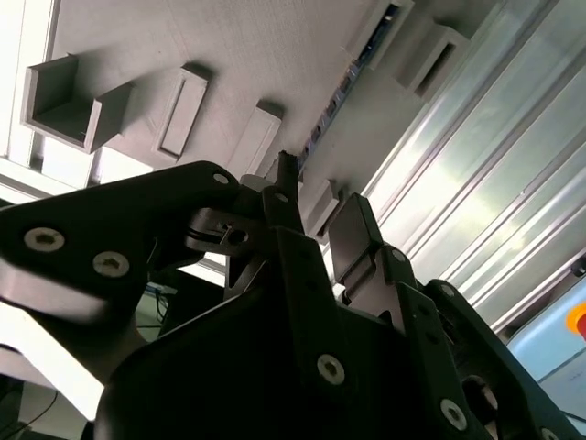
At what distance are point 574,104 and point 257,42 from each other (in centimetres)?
19.9

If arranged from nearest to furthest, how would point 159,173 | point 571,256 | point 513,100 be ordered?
point 159,173 → point 513,100 → point 571,256

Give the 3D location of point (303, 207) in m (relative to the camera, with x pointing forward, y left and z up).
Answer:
(0.261, -0.008, 0.007)

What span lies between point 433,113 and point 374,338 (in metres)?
0.184

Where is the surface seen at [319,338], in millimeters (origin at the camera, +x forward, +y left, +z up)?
(71, -5, -24)

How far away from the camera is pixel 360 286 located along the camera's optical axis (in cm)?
12.6

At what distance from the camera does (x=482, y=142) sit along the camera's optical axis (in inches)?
9.37

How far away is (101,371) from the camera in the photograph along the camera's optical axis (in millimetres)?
62

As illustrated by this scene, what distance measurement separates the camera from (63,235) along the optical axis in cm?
7.0

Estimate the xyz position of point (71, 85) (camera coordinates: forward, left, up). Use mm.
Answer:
(217, 133, 79)

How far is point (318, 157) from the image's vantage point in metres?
0.241

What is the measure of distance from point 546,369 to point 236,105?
0.334 m

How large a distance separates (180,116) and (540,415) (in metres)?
0.211

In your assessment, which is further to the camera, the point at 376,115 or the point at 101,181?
the point at 101,181

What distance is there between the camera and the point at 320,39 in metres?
0.202

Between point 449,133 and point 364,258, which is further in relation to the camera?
point 449,133

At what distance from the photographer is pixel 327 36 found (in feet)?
0.661

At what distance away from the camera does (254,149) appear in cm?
22.8

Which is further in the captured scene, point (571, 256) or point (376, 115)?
point (571, 256)

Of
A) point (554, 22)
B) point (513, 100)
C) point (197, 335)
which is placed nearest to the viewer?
point (197, 335)

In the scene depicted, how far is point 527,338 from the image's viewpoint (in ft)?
0.961

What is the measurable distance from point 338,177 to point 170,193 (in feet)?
0.549
